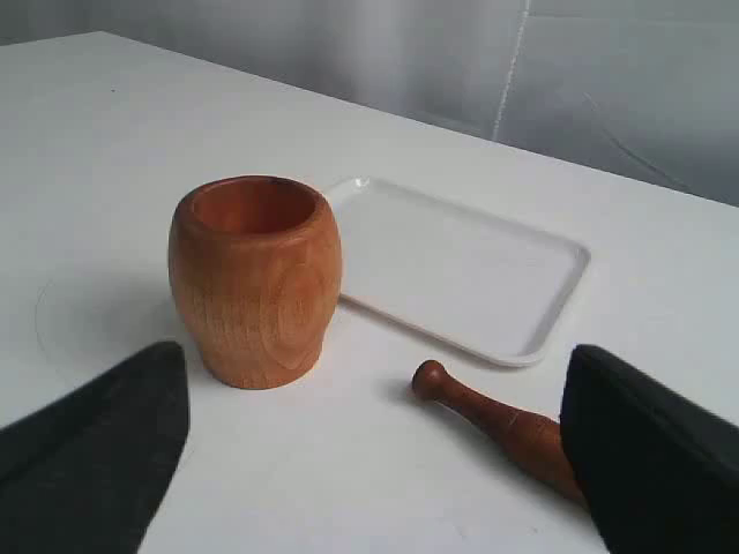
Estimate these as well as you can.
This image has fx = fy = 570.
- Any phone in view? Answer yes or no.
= No
- From the camera, how far is the point at (39,46), in cm?
= 93.8
- In this picture, how far from the camera is the point at (292,320), in cm?
= 31.8
- At which pixel can you see a mortar, and how far away, in cm?
= (256,283), 29.7 cm
